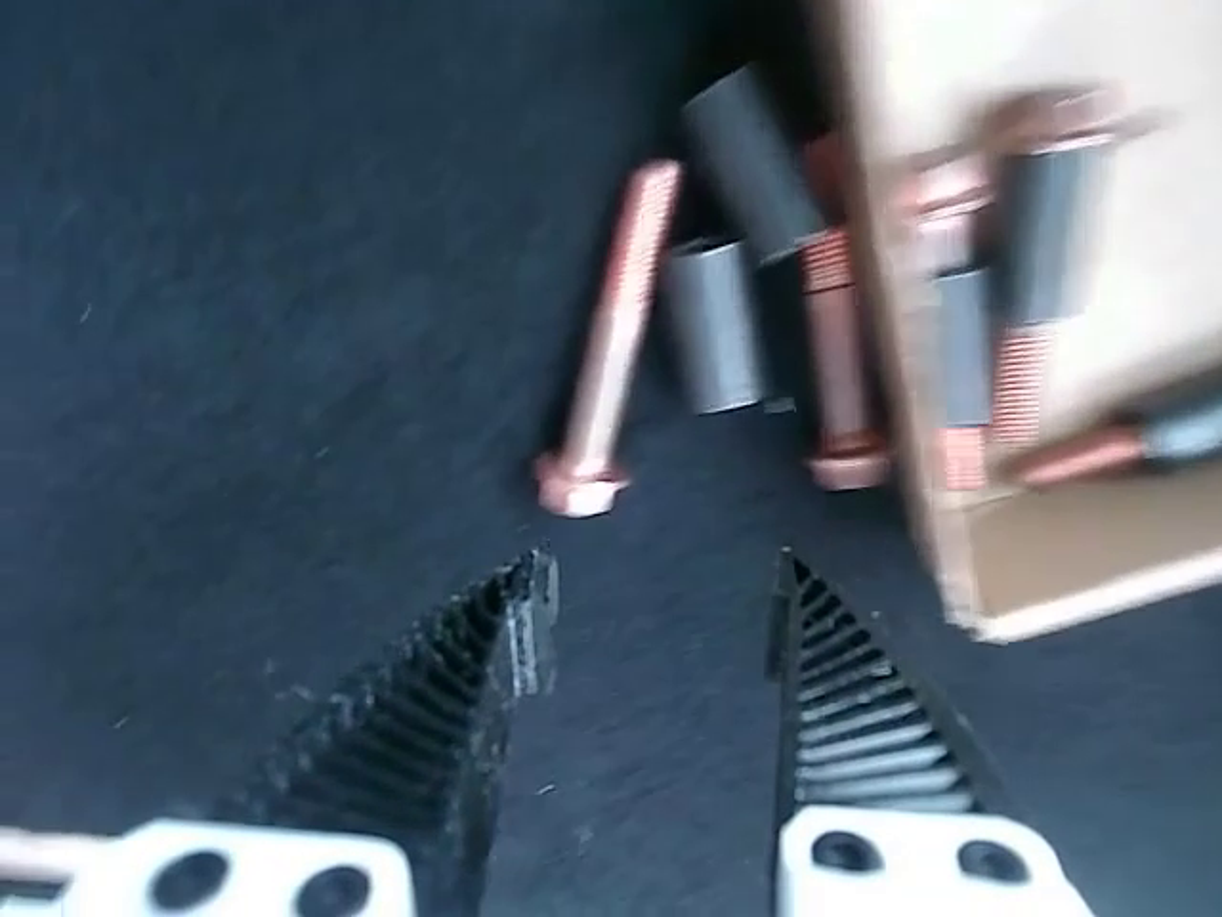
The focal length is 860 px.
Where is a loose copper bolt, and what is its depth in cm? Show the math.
Position in the image: (611, 342)
Opposite edges: (568, 516), (681, 165)
Span in the image = sqrt((681 - 568)**2 + (516 - 165)**2) = 369 px
Physical span ~ 8.5 cm
Depth = focal length * physical span / span in the image = 860 * 8.5 / 369 = 19.8 cm
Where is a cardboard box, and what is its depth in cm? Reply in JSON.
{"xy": [1089, 554], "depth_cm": 19.4}
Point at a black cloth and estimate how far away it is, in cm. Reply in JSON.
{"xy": [231, 285], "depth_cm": 19.4}
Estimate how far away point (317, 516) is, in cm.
21.6
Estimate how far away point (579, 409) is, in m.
0.202
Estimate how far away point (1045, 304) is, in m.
0.188
